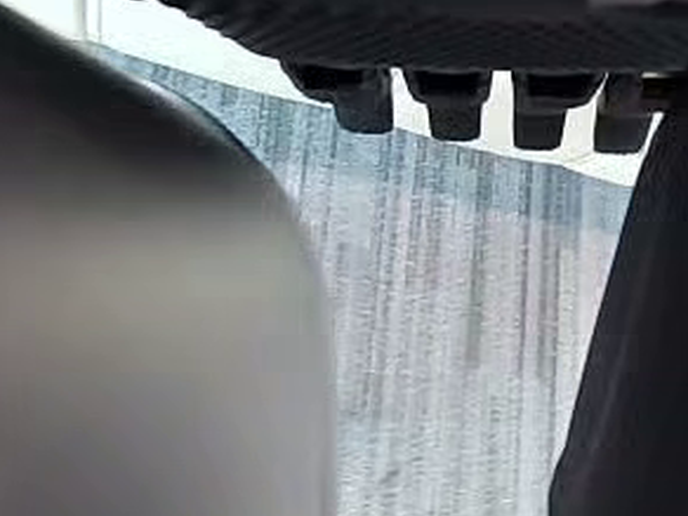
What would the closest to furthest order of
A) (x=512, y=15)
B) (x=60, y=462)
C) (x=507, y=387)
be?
(x=512, y=15)
(x=60, y=462)
(x=507, y=387)

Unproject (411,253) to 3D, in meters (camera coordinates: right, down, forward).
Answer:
(0.066, -0.004, 0.702)

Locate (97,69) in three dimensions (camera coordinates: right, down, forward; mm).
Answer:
(-39, -31, 127)

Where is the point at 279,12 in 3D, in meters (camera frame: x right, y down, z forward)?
(-0.006, -0.024, 0.071)

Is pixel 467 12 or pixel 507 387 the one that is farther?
pixel 507 387

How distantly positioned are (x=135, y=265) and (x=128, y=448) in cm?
2.8

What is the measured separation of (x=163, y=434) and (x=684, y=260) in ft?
0.323

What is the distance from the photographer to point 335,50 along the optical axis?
8.7 centimetres

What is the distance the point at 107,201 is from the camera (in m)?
0.120

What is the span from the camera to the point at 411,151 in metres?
0.717

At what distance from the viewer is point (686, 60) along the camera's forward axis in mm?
55

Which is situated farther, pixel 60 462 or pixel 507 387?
pixel 507 387

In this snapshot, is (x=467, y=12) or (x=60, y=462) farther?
(x=60, y=462)

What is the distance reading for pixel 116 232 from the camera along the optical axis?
0.121 meters

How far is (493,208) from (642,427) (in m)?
0.685

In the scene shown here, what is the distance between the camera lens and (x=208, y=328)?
13.3 cm

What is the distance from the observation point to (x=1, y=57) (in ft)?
0.371

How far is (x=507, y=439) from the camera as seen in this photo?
69.1 cm

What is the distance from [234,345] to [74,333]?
3.0cm

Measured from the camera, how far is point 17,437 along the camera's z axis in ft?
0.358

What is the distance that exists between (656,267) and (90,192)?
91 mm

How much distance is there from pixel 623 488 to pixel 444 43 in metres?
0.051

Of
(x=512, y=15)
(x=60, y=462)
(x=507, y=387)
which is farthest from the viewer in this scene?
(x=507, y=387)
